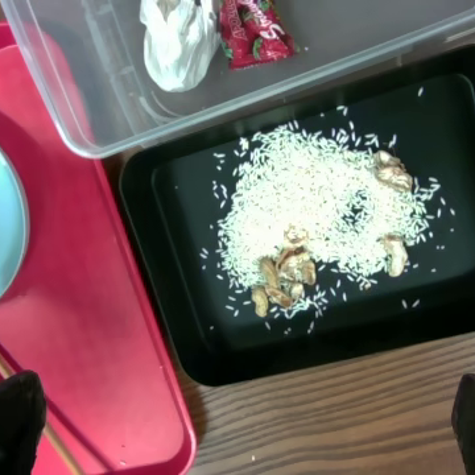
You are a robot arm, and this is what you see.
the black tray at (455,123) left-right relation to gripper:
Right
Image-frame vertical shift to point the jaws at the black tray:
Up
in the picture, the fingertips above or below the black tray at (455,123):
Below
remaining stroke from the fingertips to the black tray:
24.1 centimeters
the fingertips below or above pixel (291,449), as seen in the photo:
Above
